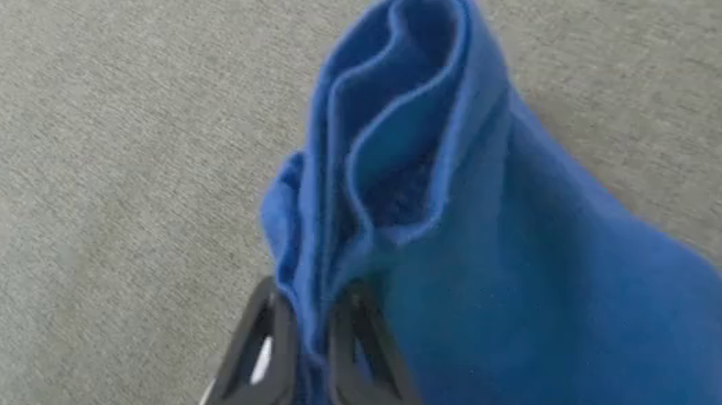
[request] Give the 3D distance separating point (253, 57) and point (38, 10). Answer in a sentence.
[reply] The actual distance between point (253, 57) and point (38, 10) is close to 16.2 cm.
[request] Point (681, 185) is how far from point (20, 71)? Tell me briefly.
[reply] Straight-line distance, point (20, 71) to point (681, 185): 32.1 cm.
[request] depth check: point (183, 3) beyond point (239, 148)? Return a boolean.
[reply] True
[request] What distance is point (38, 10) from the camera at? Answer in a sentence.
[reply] Point (38, 10) lies at roughly 37.4 cm from the camera.
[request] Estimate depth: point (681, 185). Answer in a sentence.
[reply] Seen from the camera, point (681, 185) lies at a depth of 21.5 cm.
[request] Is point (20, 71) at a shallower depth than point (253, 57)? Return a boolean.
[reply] False
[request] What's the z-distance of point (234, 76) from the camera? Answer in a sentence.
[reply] The distance from the camera to point (234, 76) is 29.6 cm.
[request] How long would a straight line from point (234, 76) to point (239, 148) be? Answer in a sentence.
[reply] The distance separating point (234, 76) and point (239, 148) is roughly 3.9 cm.
